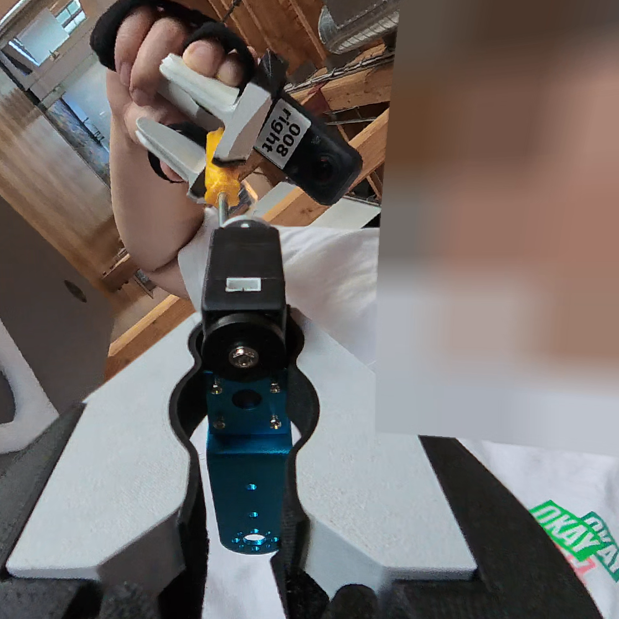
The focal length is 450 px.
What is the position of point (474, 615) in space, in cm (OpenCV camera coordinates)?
(2.1, 4.0, 5.8)

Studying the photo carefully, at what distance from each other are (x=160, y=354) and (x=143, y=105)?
9.11 inches

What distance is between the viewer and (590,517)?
0.779 feet

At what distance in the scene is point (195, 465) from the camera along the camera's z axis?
0.246 ft

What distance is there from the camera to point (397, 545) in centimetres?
6.5

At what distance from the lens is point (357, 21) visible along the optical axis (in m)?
3.044

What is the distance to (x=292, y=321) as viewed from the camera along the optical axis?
12.4cm

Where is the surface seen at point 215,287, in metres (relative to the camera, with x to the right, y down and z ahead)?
(-0.024, -0.005, 0.105)

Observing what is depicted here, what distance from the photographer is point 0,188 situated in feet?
12.456

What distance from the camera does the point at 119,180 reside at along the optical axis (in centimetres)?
37.6

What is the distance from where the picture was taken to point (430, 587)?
6.1cm

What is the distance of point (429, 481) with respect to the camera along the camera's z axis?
3.04 inches

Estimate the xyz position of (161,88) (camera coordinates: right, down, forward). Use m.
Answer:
(-0.093, -0.131, 0.273)

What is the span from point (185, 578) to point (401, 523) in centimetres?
11.6
